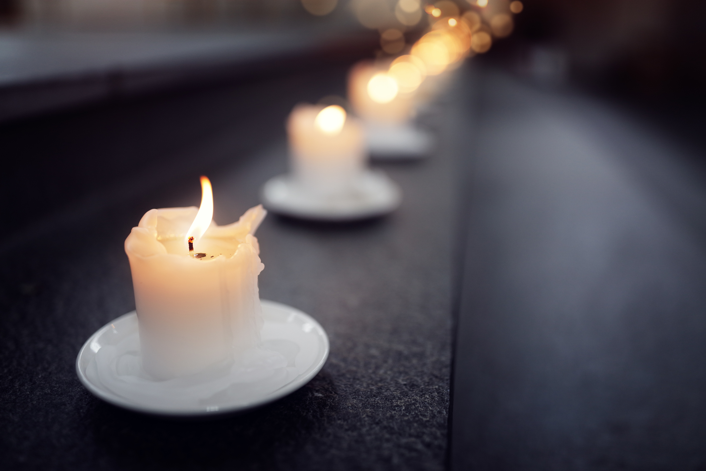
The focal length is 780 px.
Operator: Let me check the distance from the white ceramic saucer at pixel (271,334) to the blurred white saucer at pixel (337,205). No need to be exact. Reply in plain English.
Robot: The distance of the white ceramic saucer at pixel (271,334) from the blurred white saucer at pixel (337,205) is about 28 cm.
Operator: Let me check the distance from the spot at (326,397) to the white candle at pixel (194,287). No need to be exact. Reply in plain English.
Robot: The distance of the spot at (326,397) from the white candle at pixel (194,287) is about 9 cm.
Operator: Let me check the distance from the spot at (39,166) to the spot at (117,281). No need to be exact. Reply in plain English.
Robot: The distance of the spot at (39,166) from the spot at (117,281) is about 15 cm.
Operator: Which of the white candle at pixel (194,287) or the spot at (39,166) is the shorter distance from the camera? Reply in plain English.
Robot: Between the white candle at pixel (194,287) and the spot at (39,166), the one more in the foreground is the white candle at pixel (194,287).
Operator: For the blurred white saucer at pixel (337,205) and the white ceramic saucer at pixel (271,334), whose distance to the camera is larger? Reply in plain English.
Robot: Of the blurred white saucer at pixel (337,205) and the white ceramic saucer at pixel (271,334), the one sitting further away is the blurred white saucer.
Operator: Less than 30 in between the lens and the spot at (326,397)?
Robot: Yes.
